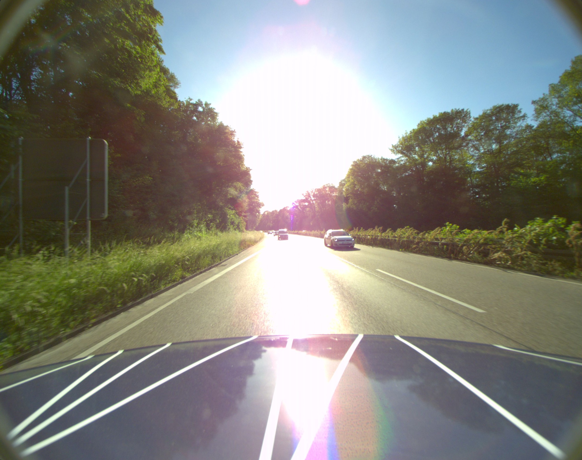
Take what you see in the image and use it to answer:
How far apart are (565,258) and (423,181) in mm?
45632

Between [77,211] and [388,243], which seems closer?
[77,211]

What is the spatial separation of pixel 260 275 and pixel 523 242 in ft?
28.6

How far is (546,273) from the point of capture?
244 inches

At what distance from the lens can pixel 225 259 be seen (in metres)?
11.7

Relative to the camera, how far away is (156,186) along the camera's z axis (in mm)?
15256

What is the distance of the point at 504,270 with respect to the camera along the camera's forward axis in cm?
706

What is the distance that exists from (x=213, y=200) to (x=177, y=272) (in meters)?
20.4

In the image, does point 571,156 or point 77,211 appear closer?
point 77,211

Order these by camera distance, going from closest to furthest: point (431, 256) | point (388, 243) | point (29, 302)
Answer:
point (29, 302) → point (431, 256) → point (388, 243)

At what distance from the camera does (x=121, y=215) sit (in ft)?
30.9

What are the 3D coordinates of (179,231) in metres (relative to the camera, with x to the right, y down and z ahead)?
(-8.16, -0.05, 14.80)

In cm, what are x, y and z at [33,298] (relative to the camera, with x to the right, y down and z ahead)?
(-419, 107, 331)

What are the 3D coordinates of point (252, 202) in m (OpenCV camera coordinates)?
(-13.66, -10.37, 70.81)

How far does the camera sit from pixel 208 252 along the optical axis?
9.66m

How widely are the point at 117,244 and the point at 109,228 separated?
1.53m

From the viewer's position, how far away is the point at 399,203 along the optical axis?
4732cm

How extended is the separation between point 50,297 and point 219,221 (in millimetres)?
22436

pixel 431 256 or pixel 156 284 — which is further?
pixel 431 256

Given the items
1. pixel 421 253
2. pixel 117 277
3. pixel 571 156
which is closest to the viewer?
pixel 117 277

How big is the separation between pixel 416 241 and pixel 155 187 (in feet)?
56.7

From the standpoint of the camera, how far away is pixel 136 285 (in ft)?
16.0

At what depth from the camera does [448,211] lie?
38.7 m
